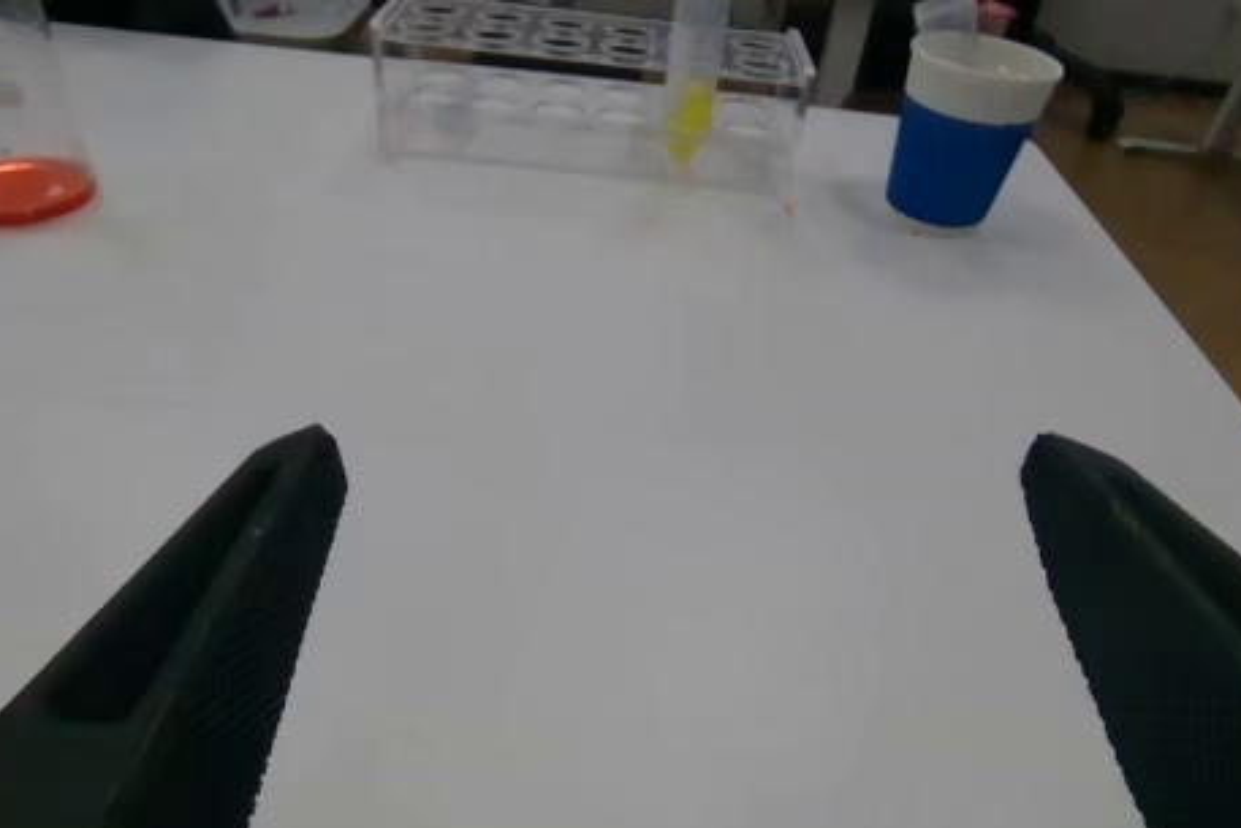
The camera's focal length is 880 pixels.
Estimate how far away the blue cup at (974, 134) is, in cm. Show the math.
True size ≈ 6.2 cm
Endpoints: (903, 122), (1021, 142)
Size in the image = √((1021 - 903)² + (142 - 122)²) = 120 px
Depth = focal length · true size / size in the image = 880 · 6.2 / 120 = 45.5 cm
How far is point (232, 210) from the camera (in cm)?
45.0
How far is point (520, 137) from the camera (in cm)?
51.3
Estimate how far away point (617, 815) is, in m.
0.233
